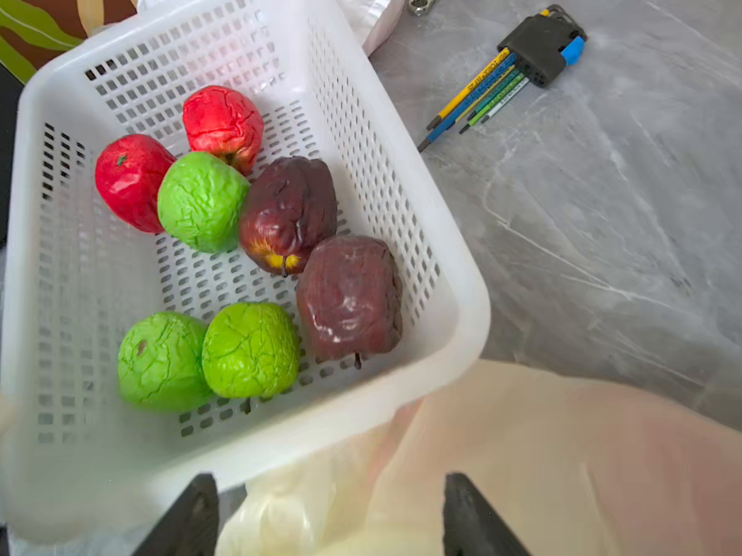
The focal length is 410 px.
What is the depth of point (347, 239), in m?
0.264
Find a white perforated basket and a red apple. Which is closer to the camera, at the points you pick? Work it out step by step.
White perforated basket: at (97, 459), depth ≈ 24.3 cm
Red apple: at (134, 161), depth ≈ 32.7 cm
Compare the depths: 24.3 < 32.7
Closer: white perforated basket
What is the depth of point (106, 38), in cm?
35.6
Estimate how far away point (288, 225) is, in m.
0.280
